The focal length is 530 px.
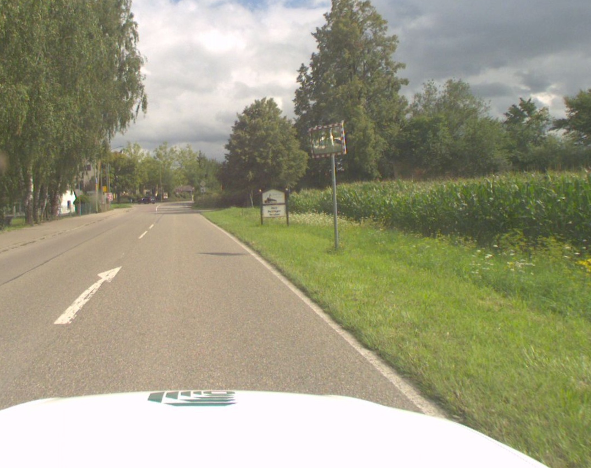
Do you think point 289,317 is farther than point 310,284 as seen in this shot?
No

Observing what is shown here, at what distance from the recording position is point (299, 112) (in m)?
62.1

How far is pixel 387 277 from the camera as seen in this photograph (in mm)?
9500

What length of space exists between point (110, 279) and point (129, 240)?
27.3 feet

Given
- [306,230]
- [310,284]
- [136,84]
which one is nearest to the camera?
[310,284]

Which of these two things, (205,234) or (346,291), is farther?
(205,234)

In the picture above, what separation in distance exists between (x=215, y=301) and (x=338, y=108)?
50.8 metres

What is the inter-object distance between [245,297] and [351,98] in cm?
5538

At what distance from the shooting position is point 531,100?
68.1 metres

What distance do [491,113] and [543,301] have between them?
61.7m

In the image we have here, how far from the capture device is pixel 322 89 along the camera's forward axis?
59304mm

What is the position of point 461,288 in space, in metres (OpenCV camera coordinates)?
(2.38, 0.77, 8.85)

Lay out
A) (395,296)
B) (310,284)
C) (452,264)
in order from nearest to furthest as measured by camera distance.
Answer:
(395,296) < (310,284) < (452,264)

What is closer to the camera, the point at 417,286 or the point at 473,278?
the point at 417,286

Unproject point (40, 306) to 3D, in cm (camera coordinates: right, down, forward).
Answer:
(-346, 100, 680)

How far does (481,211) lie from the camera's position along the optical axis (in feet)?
53.6

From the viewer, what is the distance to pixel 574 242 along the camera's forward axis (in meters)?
11.5

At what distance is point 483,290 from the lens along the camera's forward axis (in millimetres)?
8618

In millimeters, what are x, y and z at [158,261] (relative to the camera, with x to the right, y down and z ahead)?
(-3065, 608, 11462)

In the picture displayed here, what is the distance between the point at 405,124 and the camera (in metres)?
63.8

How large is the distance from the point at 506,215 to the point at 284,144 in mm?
35565

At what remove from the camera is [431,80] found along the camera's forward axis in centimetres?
6650

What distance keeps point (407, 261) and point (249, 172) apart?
123ft
